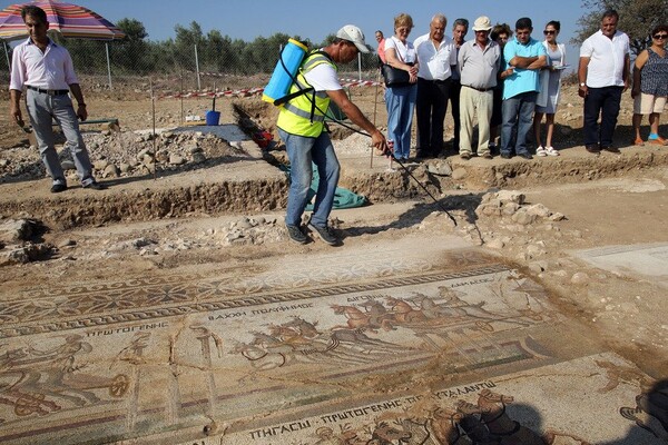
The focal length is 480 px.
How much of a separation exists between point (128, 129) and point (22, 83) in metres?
4.51

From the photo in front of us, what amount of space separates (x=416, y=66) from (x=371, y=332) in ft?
13.9

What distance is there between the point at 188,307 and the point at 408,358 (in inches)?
54.8

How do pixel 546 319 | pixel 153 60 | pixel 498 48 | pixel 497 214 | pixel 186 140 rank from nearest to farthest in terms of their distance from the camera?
pixel 546 319 → pixel 497 214 → pixel 498 48 → pixel 186 140 → pixel 153 60

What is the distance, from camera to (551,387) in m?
2.26

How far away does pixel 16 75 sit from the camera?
4.64 meters

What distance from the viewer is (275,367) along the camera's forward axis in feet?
7.91

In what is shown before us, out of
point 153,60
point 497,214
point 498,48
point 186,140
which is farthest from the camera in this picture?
point 153,60

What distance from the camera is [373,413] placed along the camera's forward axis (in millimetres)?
2117

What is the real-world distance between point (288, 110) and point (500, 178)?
3.49 meters

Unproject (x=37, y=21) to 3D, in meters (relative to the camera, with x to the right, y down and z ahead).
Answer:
(-2.77, -1.88, 4.48)

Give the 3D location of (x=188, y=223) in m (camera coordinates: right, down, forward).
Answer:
(-1.53, 0.01, 5.07)

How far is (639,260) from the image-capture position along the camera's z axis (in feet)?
11.9

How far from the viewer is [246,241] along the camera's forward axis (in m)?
4.16

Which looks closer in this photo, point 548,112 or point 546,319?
point 546,319

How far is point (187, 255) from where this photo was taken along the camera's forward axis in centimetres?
389

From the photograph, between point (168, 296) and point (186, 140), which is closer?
point (168, 296)

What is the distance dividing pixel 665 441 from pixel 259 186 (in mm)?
4415

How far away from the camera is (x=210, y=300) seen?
308 centimetres

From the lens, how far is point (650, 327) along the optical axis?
2.77 meters

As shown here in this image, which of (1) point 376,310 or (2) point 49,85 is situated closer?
(1) point 376,310

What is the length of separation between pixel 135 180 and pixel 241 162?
4.37 feet

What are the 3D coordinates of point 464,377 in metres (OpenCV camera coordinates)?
(0.64, 0.76, 2.36)
